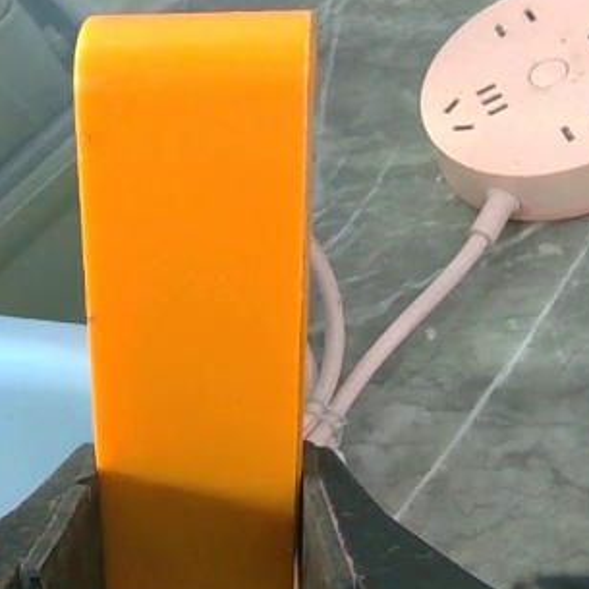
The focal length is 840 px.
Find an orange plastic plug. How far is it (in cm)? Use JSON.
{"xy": [192, 82], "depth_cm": 9.9}
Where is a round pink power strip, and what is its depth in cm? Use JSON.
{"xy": [562, 78], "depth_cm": 31.5}
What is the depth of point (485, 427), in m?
0.295
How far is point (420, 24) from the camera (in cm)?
40.6
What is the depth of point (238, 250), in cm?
10.7
